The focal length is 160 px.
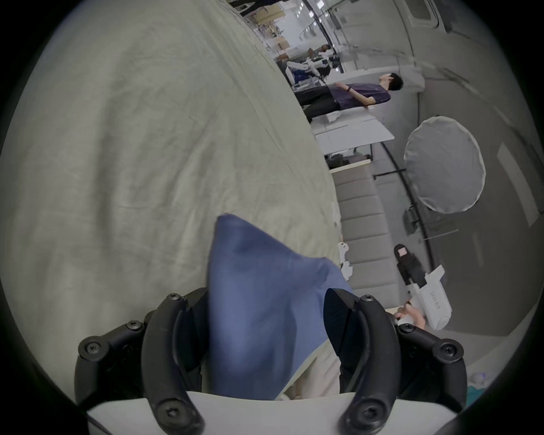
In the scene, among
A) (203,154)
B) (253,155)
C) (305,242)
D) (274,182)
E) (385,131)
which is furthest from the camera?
(385,131)

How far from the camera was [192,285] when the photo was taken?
0.09 metres

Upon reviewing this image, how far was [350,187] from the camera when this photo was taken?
1.16m

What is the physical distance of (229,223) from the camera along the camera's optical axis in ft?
0.39

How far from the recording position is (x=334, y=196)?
1.09 metres

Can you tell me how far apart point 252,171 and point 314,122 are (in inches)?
171.95

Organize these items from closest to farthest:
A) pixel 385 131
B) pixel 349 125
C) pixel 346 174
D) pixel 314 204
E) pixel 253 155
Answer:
1. pixel 253 155
2. pixel 314 204
3. pixel 346 174
4. pixel 385 131
5. pixel 349 125

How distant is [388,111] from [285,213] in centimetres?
816.3

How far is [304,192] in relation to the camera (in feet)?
1.18

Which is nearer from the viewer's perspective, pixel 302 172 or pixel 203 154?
pixel 203 154

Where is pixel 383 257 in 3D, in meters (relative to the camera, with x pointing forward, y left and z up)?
(0.844, -0.704, -0.251)

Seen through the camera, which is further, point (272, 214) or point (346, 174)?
point (346, 174)

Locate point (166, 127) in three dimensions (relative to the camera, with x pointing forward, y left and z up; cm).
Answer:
(8.0, 6.9, 5.9)

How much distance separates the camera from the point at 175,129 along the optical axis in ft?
0.29

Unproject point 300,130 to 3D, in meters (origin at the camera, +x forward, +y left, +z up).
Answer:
(0.516, -0.100, 0.310)

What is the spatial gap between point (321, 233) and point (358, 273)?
0.66 m

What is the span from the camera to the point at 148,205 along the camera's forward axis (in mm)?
69

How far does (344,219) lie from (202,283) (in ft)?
3.76

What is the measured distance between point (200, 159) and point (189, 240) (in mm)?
60

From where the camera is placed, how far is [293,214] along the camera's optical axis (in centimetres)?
26.4

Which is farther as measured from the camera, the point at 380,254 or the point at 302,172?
the point at 380,254

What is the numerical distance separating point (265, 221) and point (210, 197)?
78 mm

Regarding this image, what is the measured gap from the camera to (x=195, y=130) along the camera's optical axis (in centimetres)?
10.4
